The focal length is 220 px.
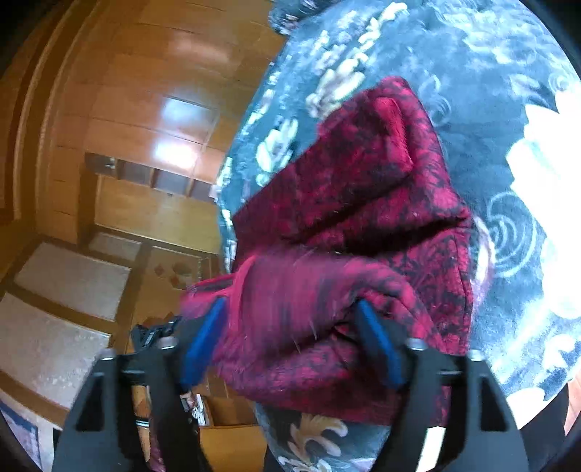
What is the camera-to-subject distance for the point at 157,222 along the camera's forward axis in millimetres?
2611

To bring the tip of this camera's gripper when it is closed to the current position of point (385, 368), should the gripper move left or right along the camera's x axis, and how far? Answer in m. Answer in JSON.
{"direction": "right", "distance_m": 0.036}

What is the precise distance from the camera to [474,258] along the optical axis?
115 millimetres

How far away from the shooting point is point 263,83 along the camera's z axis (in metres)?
0.971

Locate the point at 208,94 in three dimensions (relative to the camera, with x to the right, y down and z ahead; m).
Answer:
(-0.777, -1.405, 1.672)

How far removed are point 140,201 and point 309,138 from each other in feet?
9.202

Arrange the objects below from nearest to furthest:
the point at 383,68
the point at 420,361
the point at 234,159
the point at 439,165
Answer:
the point at 420,361 → the point at 439,165 → the point at 383,68 → the point at 234,159

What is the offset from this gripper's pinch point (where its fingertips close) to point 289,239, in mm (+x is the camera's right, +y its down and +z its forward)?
(-2, -41, 155)

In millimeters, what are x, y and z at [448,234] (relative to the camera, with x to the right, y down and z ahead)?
(112, -6, 128)

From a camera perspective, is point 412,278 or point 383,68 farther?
point 383,68

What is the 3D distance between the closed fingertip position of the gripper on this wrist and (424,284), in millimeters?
93

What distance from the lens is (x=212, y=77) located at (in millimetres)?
1596

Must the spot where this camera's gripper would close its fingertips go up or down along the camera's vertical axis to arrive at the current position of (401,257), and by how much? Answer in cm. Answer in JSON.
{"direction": "up", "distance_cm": 2.5}

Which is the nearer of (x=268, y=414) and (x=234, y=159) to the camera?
(x=268, y=414)

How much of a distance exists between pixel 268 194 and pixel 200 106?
79.31 inches

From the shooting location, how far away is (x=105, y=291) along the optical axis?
1.660 m

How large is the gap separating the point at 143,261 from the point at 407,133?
2.919 m

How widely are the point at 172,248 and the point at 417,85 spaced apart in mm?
3204

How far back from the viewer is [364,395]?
12.7 centimetres

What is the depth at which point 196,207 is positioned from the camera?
8.853 ft

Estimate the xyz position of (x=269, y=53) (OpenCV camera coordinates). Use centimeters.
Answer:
(-20.3, -187.7, 160.9)

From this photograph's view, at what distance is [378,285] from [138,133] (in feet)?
7.845

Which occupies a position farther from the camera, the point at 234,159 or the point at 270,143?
the point at 234,159

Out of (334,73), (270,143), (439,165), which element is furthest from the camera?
(270,143)

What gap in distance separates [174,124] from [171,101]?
0.246 metres

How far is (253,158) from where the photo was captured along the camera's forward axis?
649mm

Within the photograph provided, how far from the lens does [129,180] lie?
82.94 inches
